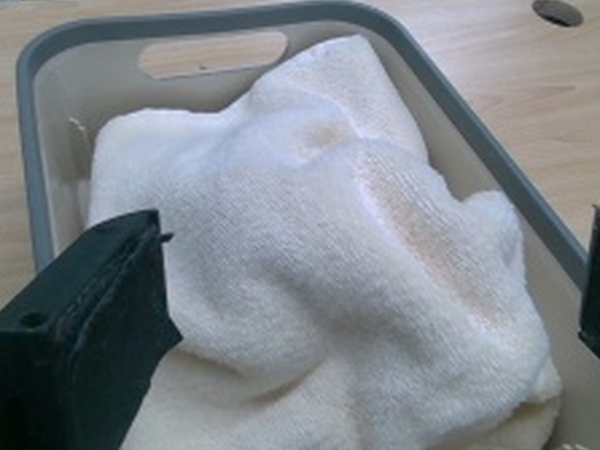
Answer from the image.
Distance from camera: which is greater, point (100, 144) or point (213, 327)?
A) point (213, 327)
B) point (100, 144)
B)

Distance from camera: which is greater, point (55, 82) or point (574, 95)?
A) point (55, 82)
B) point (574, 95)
B)

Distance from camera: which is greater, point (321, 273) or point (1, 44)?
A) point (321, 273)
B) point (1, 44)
B)

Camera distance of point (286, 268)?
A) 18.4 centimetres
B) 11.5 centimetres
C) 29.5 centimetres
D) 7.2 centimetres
A)

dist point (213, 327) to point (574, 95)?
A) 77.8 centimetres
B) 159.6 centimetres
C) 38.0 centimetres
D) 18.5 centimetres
C)

